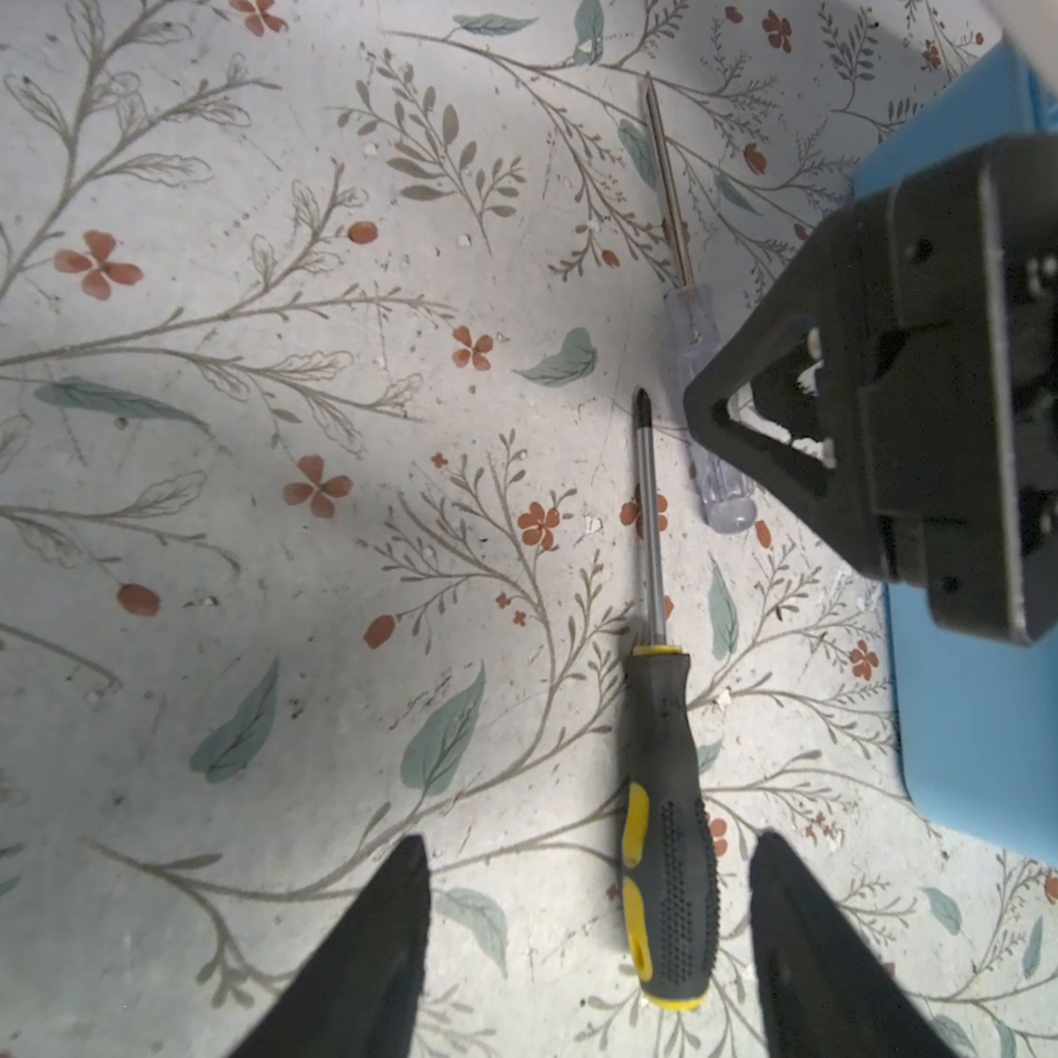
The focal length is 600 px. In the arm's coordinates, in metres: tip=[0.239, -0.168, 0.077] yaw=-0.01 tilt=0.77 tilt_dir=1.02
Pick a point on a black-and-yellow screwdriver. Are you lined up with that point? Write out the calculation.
Black-and-yellow screwdriver: at (666, 850)
Where the gripper would land if lowered straight down: (467, 785)
Offset right in the picture ~ 0.047 m
Offset up in the picture ~ -0.016 m
Picture right, in the arm's axes = (cos(yaw), sin(yaw)) = (cos(-0.01), sin(-0.01)) = (1.000, -0.010)
Picture up, in the arm's axes = (-sin(yaw), cos(yaw)) = (0.010, 1.000)
Move = offset right * picture right + offset up * picture up = 0.047 * (1.000, -0.010) + (-0.016) * (0.010, 1.000) = (0.047, -0.016) m
Target = tip + move = (0.239, -0.168) + (0.047, -0.016) = (0.286, -0.184) m
Length of the move = sqrt(0.047**2 + (-0.016)**2) = 0.050 m
Lined up (within 0.02 m)? 0.050 >= 0.02, so no
